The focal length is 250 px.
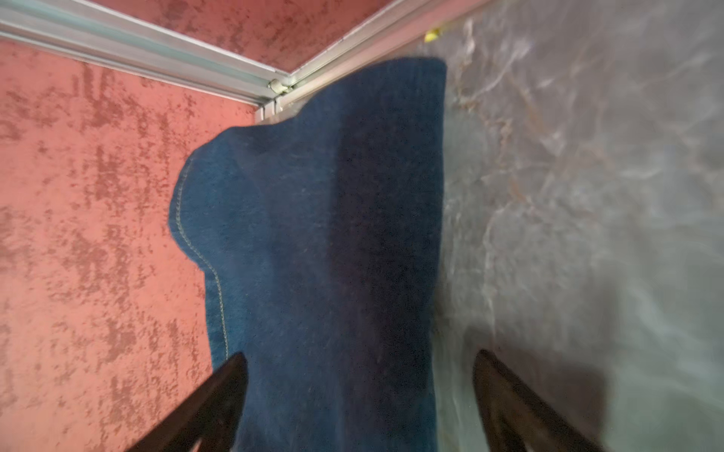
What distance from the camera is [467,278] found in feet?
0.35

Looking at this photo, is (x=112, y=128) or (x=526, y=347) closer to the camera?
(x=526, y=347)

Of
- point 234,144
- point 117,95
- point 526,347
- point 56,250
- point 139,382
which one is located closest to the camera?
point 526,347

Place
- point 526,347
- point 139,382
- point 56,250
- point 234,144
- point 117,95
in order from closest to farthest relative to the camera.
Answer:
point 526,347 < point 234,144 < point 56,250 < point 117,95 < point 139,382

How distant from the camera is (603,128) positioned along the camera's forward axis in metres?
0.08

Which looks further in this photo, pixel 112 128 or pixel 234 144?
pixel 112 128

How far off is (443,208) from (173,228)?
0.19 meters

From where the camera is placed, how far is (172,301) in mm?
266

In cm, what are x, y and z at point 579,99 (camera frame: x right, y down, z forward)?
(7.0, -3.5, 8.0)

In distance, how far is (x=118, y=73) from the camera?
23.0 centimetres

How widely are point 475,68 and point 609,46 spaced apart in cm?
3.9

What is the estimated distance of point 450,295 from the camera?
11.4 centimetres

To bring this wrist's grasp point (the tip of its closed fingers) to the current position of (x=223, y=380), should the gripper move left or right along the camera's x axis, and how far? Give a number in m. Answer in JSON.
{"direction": "left", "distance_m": 0.040}

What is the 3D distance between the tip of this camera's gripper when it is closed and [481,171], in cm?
8.6

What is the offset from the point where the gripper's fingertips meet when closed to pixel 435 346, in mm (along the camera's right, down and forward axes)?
(38, 6, 26)

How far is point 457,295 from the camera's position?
0.366ft

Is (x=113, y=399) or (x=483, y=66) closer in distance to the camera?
(x=483, y=66)

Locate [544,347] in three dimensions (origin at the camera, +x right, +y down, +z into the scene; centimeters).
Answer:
(6.6, 4.2, 8.9)

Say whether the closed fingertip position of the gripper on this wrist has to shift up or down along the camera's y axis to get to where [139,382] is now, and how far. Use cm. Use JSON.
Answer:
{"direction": "down", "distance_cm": 10.0}

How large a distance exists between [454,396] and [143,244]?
0.29 m

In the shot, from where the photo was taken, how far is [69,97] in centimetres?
21.1

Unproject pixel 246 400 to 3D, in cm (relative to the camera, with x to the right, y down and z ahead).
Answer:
(-8.7, 13.3, 20.0)

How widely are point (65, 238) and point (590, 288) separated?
13.56 inches

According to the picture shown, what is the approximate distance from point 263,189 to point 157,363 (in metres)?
0.24

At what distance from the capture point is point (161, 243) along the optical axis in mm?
257

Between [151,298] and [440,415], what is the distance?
0.28 metres

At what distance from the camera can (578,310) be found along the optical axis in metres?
0.08
